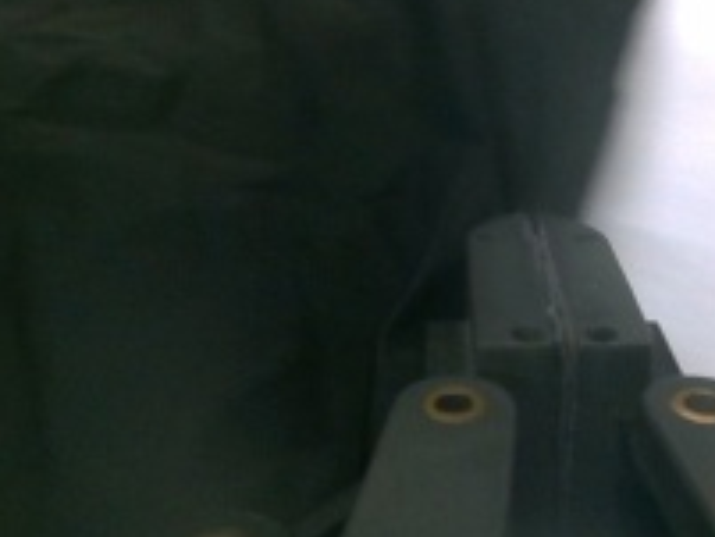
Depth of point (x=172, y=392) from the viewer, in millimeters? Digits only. 136
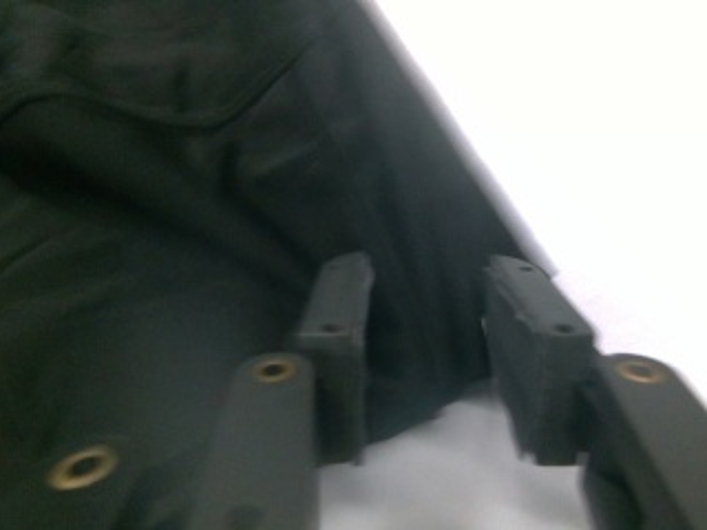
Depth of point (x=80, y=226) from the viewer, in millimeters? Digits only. 192
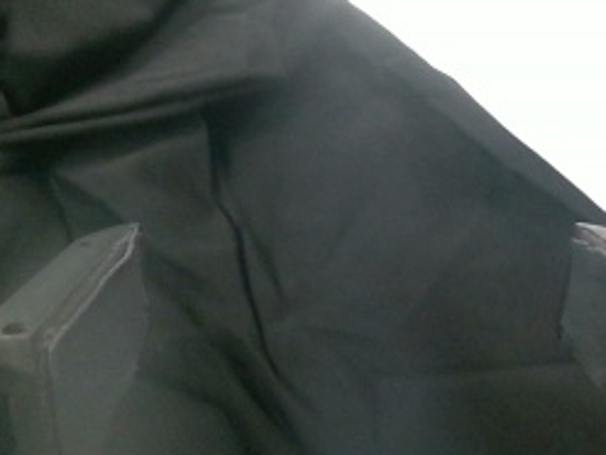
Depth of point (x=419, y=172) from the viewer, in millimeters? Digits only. 160
